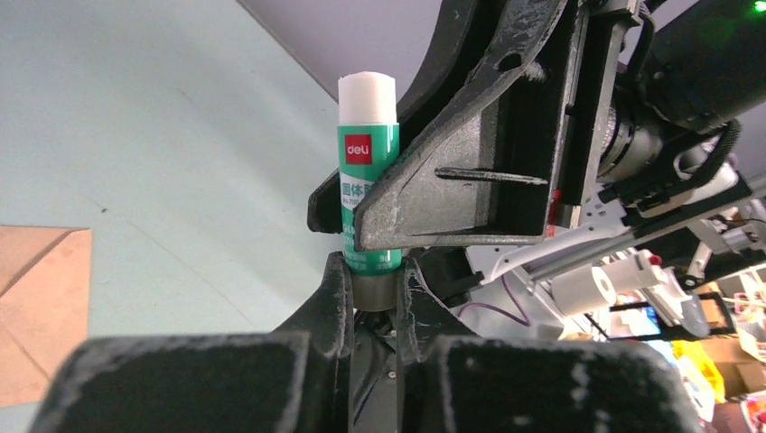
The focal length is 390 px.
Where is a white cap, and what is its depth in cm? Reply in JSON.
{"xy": [365, 87], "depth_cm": 11.8}
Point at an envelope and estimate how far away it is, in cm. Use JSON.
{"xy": [43, 253], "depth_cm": 37.5}
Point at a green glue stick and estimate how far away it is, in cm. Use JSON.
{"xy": [368, 130], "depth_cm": 12.0}
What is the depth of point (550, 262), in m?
0.837
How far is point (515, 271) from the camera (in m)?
0.838
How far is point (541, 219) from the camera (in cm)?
14.5
